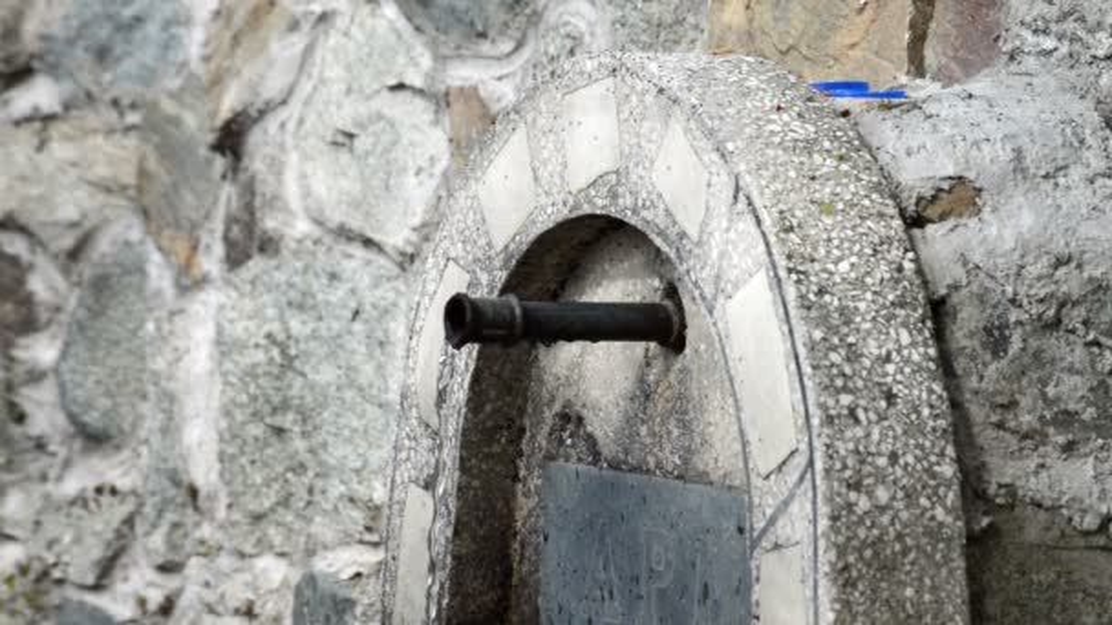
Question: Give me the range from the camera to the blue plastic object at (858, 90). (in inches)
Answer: about 74.6 inches

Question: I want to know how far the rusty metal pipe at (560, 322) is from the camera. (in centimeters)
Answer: about 179.6 centimeters

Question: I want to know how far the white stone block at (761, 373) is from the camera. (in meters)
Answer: about 1.632 meters

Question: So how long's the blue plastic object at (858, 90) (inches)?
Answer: about 3.4 inches

